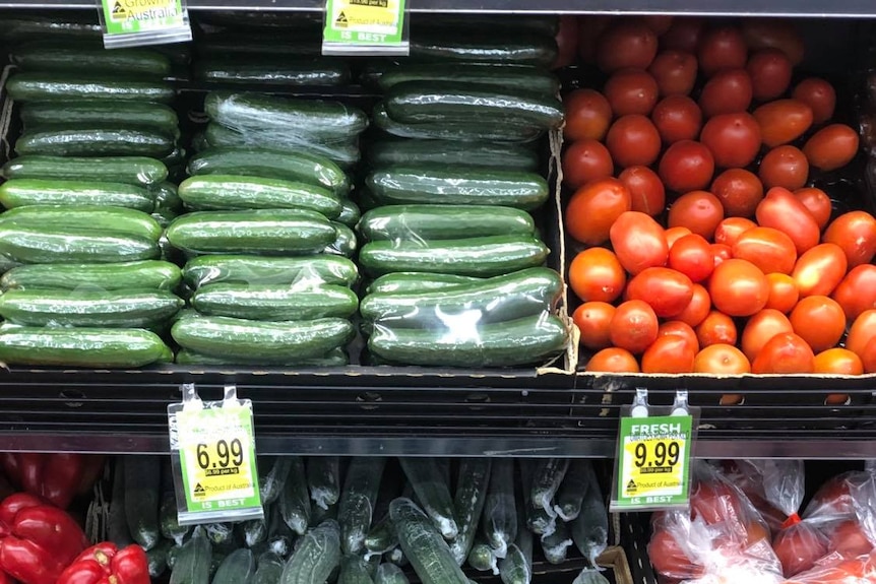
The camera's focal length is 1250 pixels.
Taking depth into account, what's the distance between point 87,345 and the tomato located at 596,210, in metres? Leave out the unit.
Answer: 0.481
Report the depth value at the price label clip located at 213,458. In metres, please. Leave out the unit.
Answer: 1.041
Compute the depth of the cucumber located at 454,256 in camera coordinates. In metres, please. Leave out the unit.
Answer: 1.133
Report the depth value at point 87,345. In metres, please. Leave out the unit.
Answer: 1.036
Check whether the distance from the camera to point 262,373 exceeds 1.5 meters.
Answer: no
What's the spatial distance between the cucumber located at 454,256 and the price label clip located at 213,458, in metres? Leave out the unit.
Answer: 0.280
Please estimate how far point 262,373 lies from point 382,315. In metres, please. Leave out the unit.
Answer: 0.118
